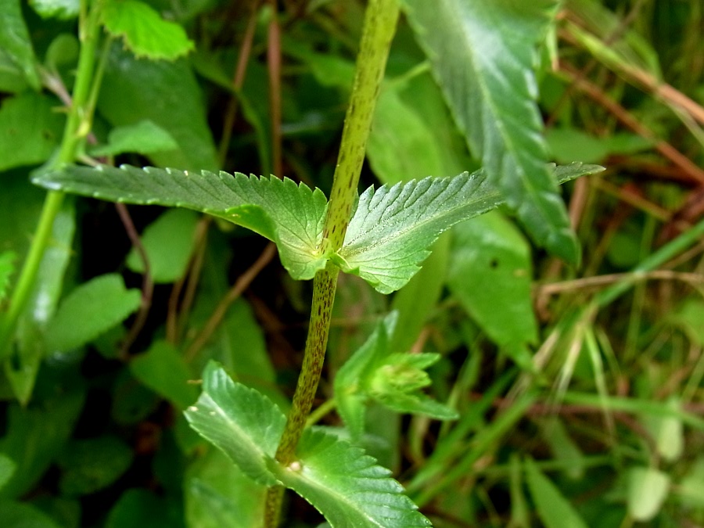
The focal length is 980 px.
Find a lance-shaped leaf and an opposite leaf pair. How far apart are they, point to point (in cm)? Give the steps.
Lance-shaped leaf: pixel (217, 198), depth ~ 14.8 cm
Opposite leaf pair: pixel (303, 210), depth ~ 16.2 cm
Gap in the image plane ~ 1.2 cm
Depth gap = 16.2 - 14.8 = 1.4 cm
Distance = sqrt(gap in the image plane**2 + depth gap**2) = sqrt(1.2**2 + 1.4**2) = 1.8 cm
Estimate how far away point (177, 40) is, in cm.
23.2
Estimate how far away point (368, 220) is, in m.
0.167
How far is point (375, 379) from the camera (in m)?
0.199
